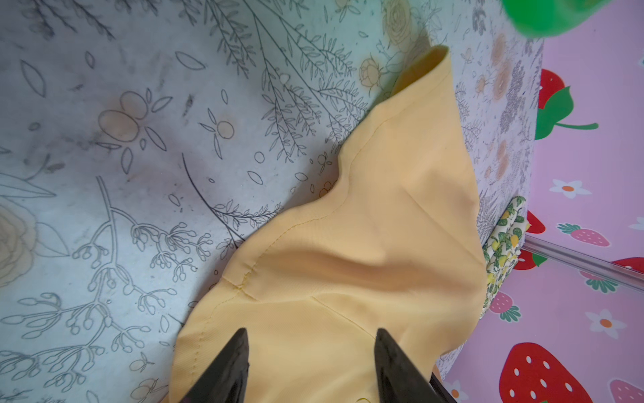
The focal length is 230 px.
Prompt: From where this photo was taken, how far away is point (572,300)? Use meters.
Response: 0.584

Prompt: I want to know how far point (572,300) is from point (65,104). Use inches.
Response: 37.4

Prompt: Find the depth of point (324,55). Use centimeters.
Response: 13.0

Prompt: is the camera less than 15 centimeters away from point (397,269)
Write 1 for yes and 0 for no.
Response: 0

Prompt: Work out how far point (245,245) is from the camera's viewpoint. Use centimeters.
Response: 13.7

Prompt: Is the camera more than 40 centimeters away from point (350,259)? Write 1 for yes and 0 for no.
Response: 0

